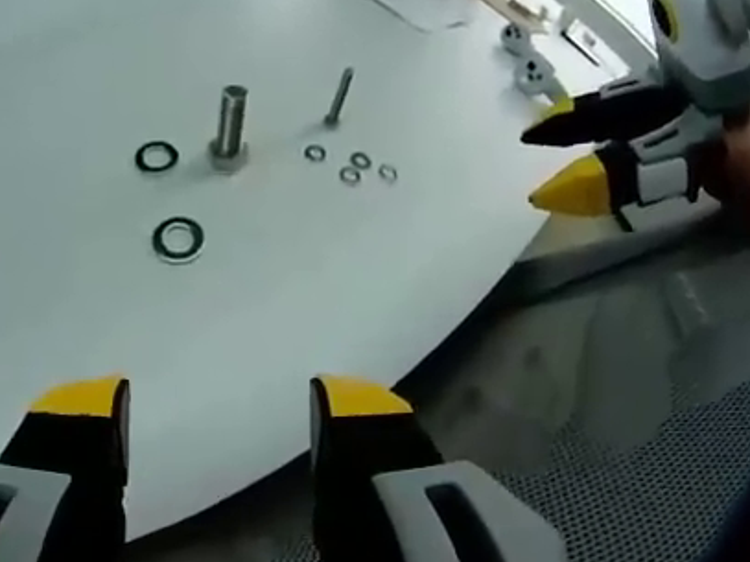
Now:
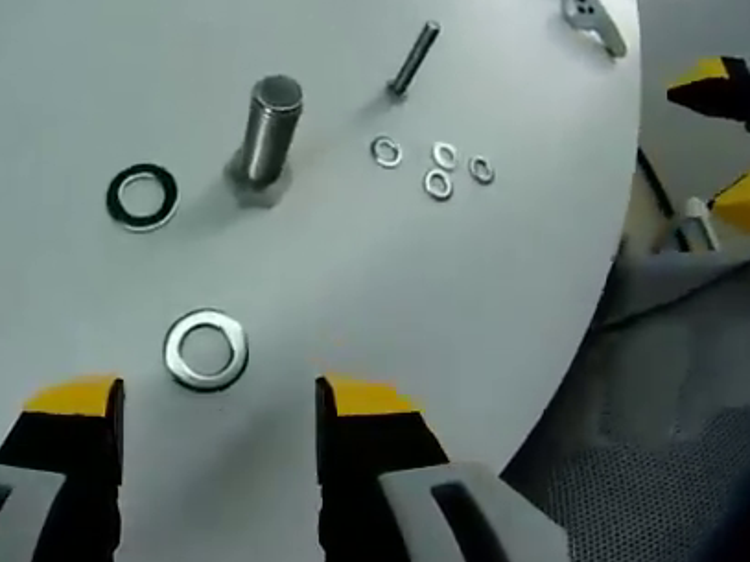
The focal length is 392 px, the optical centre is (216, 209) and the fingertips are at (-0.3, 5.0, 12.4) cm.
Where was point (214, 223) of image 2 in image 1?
[196, 178]
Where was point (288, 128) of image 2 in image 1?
[240, 112]
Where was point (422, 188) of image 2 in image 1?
[339, 178]
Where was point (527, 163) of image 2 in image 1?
[427, 169]
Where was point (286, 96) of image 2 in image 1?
[240, 94]
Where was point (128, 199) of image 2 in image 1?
[145, 158]
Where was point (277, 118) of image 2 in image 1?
[235, 106]
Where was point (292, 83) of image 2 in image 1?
[245, 89]
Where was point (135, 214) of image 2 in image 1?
[150, 165]
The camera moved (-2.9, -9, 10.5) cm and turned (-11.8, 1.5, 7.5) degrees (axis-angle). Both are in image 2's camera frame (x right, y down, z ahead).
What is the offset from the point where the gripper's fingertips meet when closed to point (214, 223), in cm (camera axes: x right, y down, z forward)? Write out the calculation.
Same point in image 1: (196, 178)
Lens distortion: small
Corrected for the turn = (196, 178) rotated by (11.8, -1.5, -7.5) degrees = (175, 98)
Disparity in y = 98 - 223 = -125 px
Pixels from centre = 98 - 209 = -111 px
Depth = (focal length * move down - pixels from centre * move ahead) / disparity = (392 * (-9) - (-111) * 10.5) / (-125) = (-3528 - (-1165.5)) / (-125) = -2362.5 / (-125) = 18.9 cm
Right of the camera = (x - centre x) * depth / focal length = (214 - 216) * 18.9 / 392 = -0.1 cm
Down from the camera = (y - centre y) * depth / focal length = (223 - 209) * 18.9 / 392 = 0.7 cm
Offset = (right, down, depth) - fingertips = (-0.1, 0.7, 18.9) - (-0.3, 5.0, 12.4) = (0.2, -4.3, 6.5) cm
Between the fingers? no
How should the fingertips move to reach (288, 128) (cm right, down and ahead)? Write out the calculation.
Same point in image 1: (240, 112)
Lens distortion: small
Corrected for the turn = (240, 112) rotated by (11.8, -1.5, -7.5) degrees = (212, 19)
Disparity in y = 19 - 128 = -109 px
Pixels from centre = 19 - 209 = -190 px
Depth = (focal length * move down - pixels from centre * move ahead) / disparity = (392 * (-9) - (-190) * 10.5) / (-109) = (-3528 - (-1995)) / (-109) = -1533 / (-109) = 14.1 cm
Right of the camera = (x - centre x) * depth / focal length = (288 - 216) * 14.1 / 392 = 2.6 cm
Down from the camera = (y - centre y) * depth / focal length = (128 - 209) * 14.1 / 392 = -2.9 cm
Offset = (right, down, depth) - fingertips = (2.6, -2.9, 14.1) - (-0.3, 5.0, 12.4) = (2.9, -7.9, 1.7) cm
Between the fingers? no
